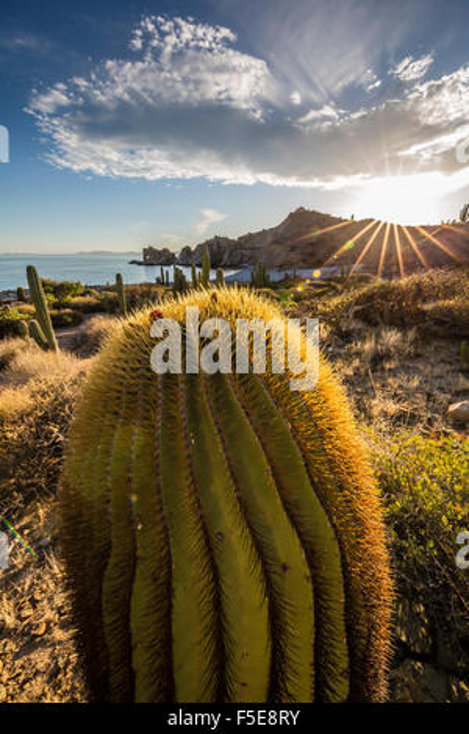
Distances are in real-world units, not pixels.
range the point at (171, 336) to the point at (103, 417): 127 millimetres
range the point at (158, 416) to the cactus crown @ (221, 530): 148 millimetres
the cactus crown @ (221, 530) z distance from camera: 443 millimetres
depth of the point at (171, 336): 476 millimetres
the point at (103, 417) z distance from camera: 471 millimetres
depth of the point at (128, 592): 449 millimetres
